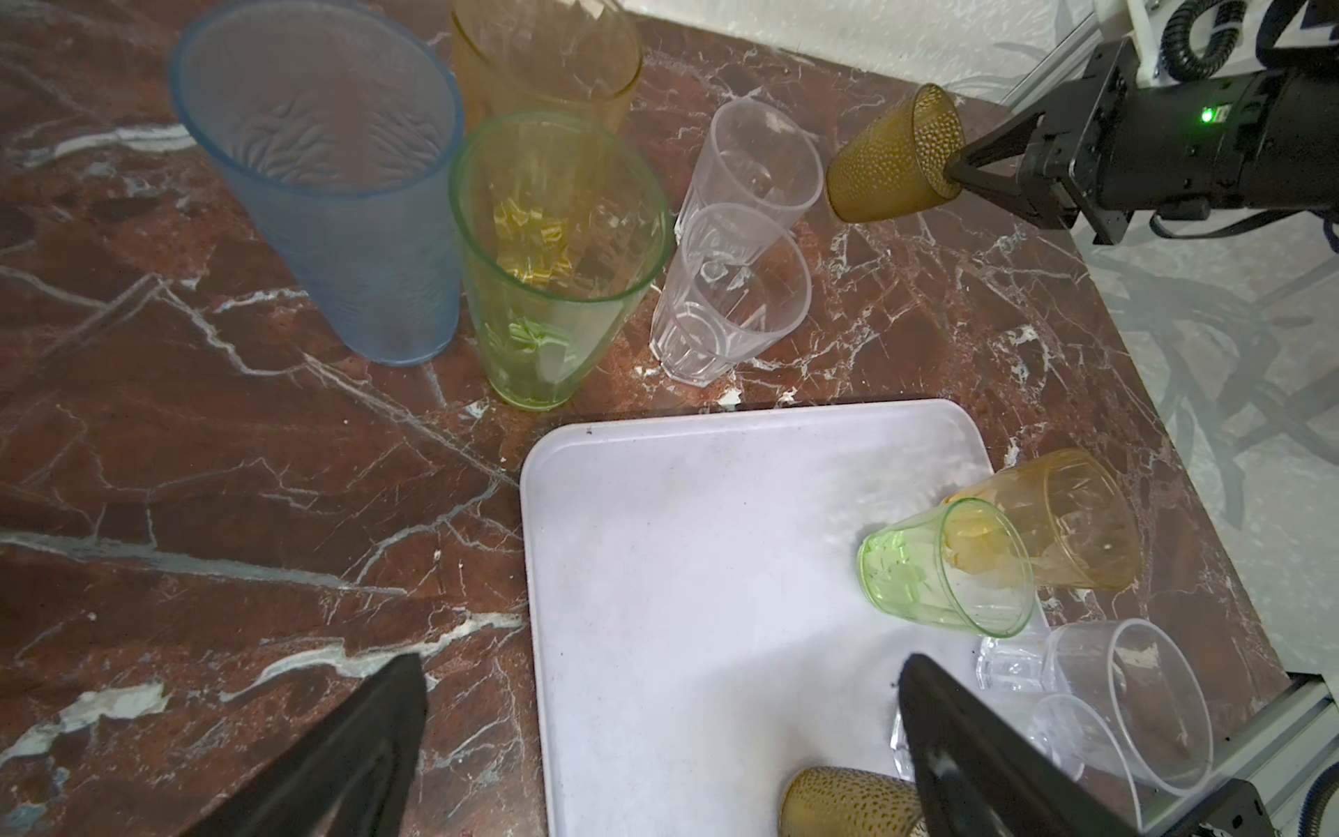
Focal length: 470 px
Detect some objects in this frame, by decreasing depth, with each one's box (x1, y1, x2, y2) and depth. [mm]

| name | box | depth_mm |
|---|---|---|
| clear plastic cup | [1045, 619, 1213, 796] | 292 |
| white tray | [521, 400, 992, 837] | 282 |
| clear plastic cup | [891, 691, 1142, 831] | 281 |
| blue plastic cup | [170, 0, 463, 365] | 205 |

